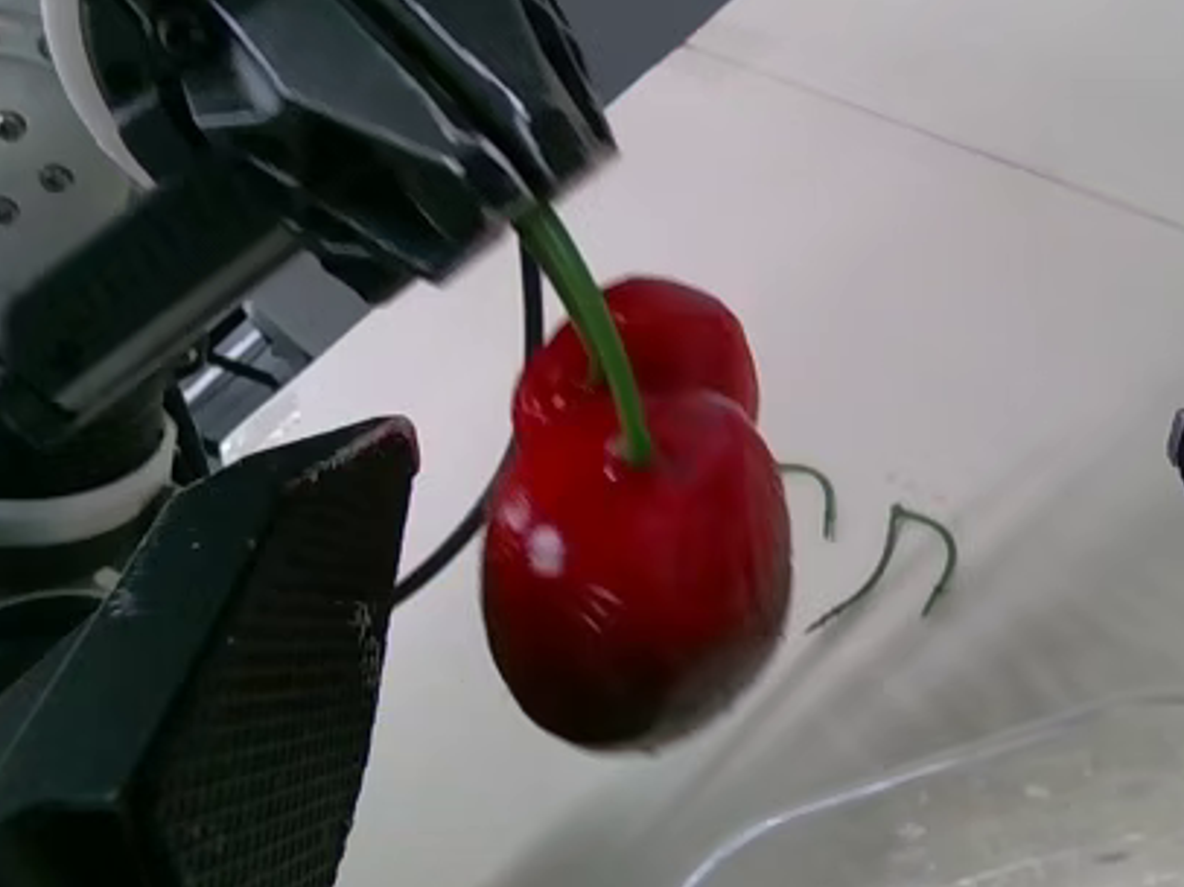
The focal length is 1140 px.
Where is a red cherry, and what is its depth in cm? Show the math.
Location: (634, 582)
Edges: (485, 583), (788, 560)
Span in pixels = sqrt((788 - 485)^2 + (583 - 560)^2) = 304 px
Actual span ≈ 2.8 cm
Depth = focal length * actual span / span in pixels = 1140 * 2.8 / 304 = 10.5 cm
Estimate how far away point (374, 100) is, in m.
0.101
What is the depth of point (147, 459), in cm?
26.8
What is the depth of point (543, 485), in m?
0.100
